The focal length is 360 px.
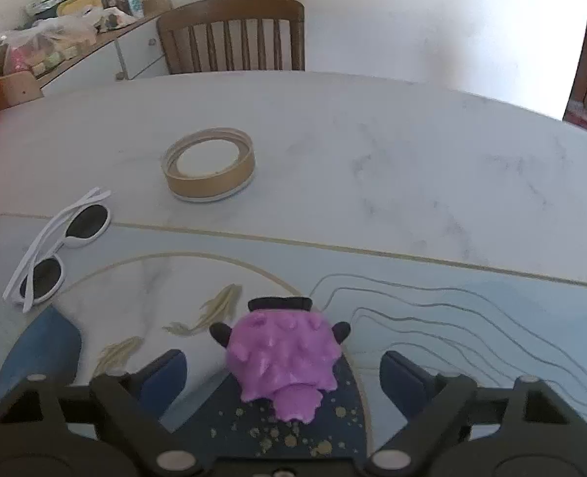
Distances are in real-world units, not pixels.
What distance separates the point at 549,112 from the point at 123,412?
1.342m

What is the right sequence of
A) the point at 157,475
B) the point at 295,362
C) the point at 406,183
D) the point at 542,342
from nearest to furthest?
1. the point at 157,475
2. the point at 295,362
3. the point at 542,342
4. the point at 406,183

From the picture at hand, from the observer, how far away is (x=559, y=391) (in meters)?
0.157

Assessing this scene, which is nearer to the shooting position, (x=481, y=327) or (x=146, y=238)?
(x=481, y=327)

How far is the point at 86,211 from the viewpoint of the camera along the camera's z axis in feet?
0.925

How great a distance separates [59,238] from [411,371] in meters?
0.288

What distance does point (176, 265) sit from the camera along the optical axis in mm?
240

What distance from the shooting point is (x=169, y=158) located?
29.1 centimetres

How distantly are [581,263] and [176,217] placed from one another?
0.320 metres

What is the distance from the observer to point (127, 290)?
227 millimetres

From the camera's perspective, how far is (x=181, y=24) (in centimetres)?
93.0

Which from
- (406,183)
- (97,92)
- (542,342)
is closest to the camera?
(542,342)

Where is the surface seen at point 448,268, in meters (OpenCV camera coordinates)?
(0.102, 0.018, 0.223)

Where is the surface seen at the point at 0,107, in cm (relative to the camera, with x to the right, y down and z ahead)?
(-66.0, -32.0, 58.9)

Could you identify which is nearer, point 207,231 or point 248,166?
point 207,231

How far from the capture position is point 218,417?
0.167 meters

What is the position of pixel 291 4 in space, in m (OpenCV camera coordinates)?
(-0.003, -0.634, 0.837)

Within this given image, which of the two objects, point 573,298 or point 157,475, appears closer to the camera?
point 157,475

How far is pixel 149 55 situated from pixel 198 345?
1021 mm

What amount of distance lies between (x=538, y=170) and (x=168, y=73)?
1089mm

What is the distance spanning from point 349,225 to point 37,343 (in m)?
0.237

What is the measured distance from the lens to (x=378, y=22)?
91.8cm

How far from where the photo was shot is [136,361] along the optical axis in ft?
0.626
